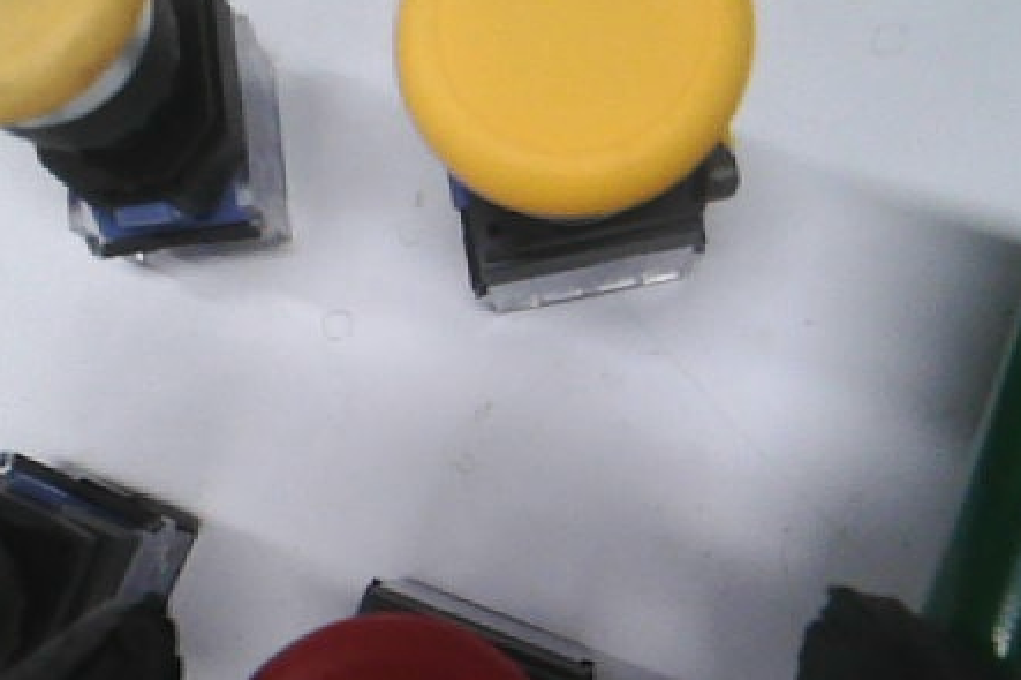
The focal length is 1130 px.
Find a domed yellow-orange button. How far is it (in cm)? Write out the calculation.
Position in the image: (572, 44)
Opposite edges: (399, 65), (750, 65)
Size in pixels = 750 − 399 = 351 px
Physical size ≈ 3.7 cm
Depth = focal length × physical size / size in pixels = 1130 × 3.7 / 351 = 11.9 cm
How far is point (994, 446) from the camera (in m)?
0.125
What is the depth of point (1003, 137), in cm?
18.9
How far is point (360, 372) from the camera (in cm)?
19.4
